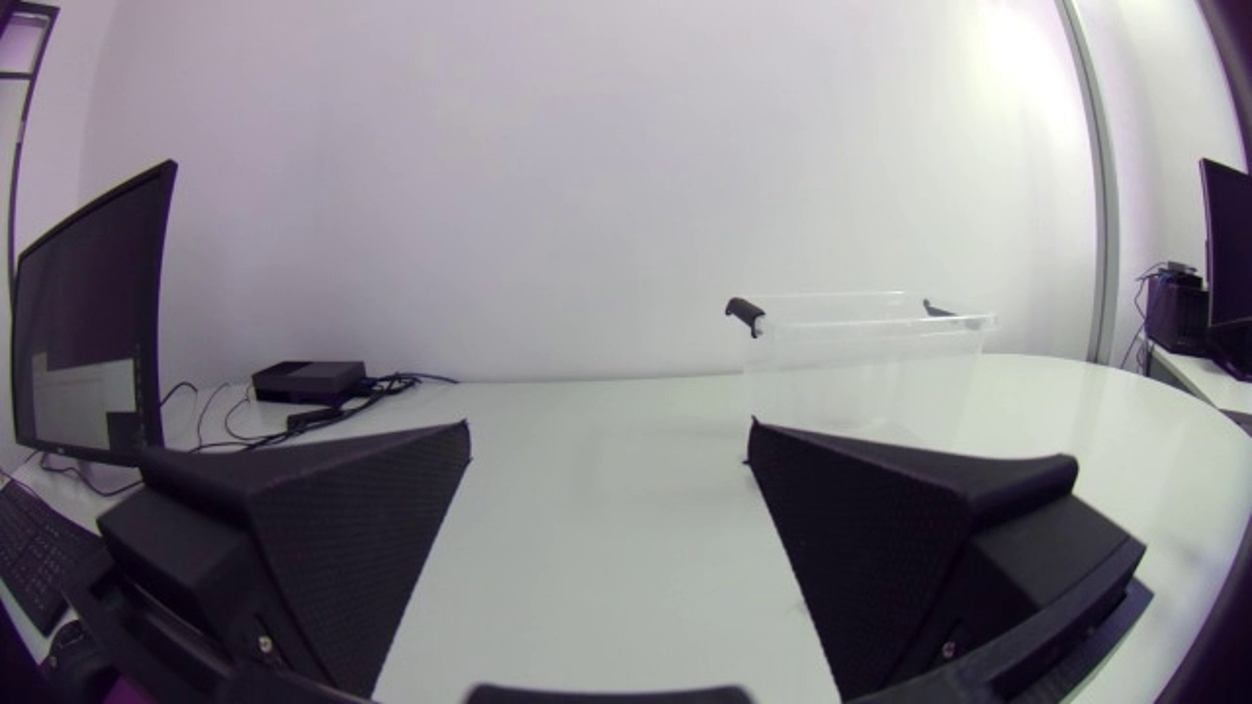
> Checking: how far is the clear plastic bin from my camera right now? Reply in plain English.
About 0.350 m from the camera.
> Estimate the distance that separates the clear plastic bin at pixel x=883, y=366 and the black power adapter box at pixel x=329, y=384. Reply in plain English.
Somewhere around 0.820 m.
